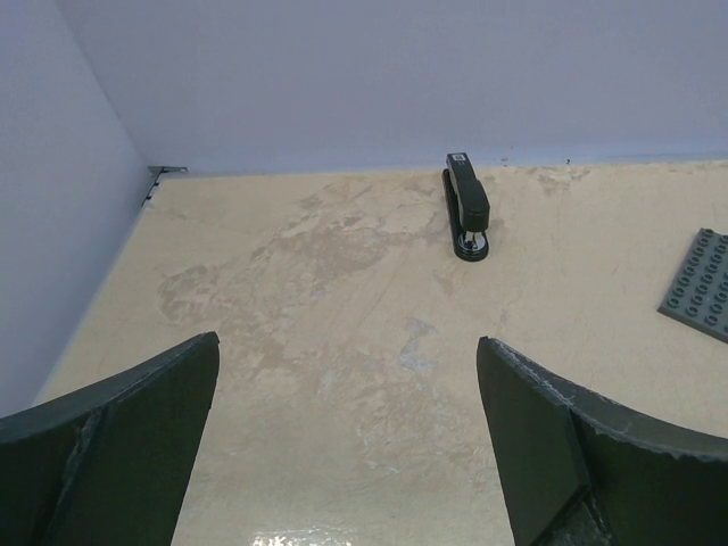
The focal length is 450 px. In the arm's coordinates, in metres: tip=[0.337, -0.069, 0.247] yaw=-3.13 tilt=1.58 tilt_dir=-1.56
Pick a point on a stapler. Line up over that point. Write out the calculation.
Stapler: at (469, 207)
Spot straight below the gripper: (389, 524)
Offset right in the picture ~ 0.092 m
Offset up in the picture ~ 0.264 m
Picture right, in the arm's axes = (cos(yaw), sin(yaw)) = (cos(-3.13), sin(-3.13)) = (-1.000, -0.012)
Picture up, in the arm's axes = (-sin(yaw), cos(yaw)) = (0.012, -1.000)
Move = offset right * picture right + offset up * picture up = 0.092 * (-1.000, -0.012) + 0.264 * (0.012, -1.000) = (-0.089, -0.265) m
Goal = tip + move = (0.337, -0.069) + (-0.089, -0.265) = (0.248, -0.334) m
Length of the move = sqrt((-0.089)**2 + (-0.265)**2) = 0.280 m
Already lined up (within 0.02 m)? 0.280 >= 0.02, so no
